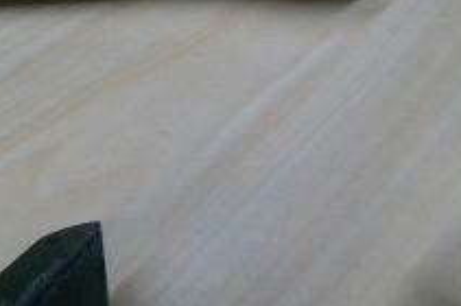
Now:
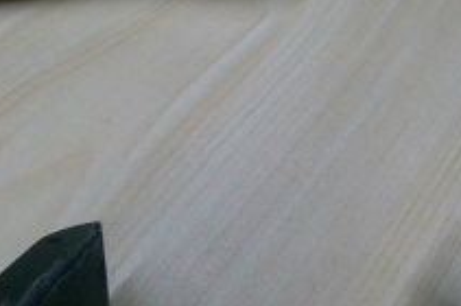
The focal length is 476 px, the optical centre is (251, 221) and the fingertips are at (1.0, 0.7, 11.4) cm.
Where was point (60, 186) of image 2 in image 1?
[112, 198]
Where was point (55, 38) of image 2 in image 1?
[116, 43]
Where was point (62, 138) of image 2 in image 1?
[117, 148]
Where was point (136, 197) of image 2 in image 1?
[188, 215]
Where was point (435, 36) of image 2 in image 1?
out of view
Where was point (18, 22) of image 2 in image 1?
[81, 25]
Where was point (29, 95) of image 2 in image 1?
[87, 100]
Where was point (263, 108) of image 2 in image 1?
[322, 131]
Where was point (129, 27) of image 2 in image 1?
[190, 37]
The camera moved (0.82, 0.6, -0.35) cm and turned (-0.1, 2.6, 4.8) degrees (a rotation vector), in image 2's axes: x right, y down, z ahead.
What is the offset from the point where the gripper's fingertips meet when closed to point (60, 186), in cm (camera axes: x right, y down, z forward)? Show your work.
Match in image 1: (112, 198)
Lens distortion: small
Without the rotation = (112, 198) rotated by (0.1, -2.6, -4.8) degrees = (87, 210)
Shift in x = 87 - 60 = 27 px
Pixels from centre = 87 - 251 = -164 px
Depth = (focal length * move right - pixels from centre * move ahead) / shift = (476 * 0.82 - (-164) * (-0.35)) / 27 = (390.32 - 57.4) / 27 = 332.92 / 27 = 12.3 cm
Right of the camera = (x - centre x) * depth / focal length = (60 - 251) * 12.3 / 476 = -4.9 cm
Down from the camera = (y - centre y) * depth / focal length = (186 - 221) * 12.3 / 476 = -0.9 cm
Offset = (right, down, depth) - fingertips = (-4.9, -0.9, 12.3) - (1.0, 0.7, 11.4) = (-5.9, -1.6, 0.9) cm
Between the fingers? no
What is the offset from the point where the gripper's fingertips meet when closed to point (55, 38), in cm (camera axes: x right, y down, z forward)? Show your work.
Match in image 1: (116, 43)
Lens distortion: small, but the shift is too small to rely on once the turn is undone
Estimated depth ≈ 14.5 cm
Right of the camera = (x - centre x) * depth / focal length = (55 - 251) * 14.5 / 476 = -6.0 cm
Down from the camera = (y - centre y) * depth / focal length = (38 - 221) * 14.5 / 476 = -5.6 cm
Offset = (right, down, depth) - fingertips = (-6.0, -5.6, 14.5) - (1.0, 0.7, 11.4) = (-7.0, -6.3, 3.1) cm
Between the fingers? no
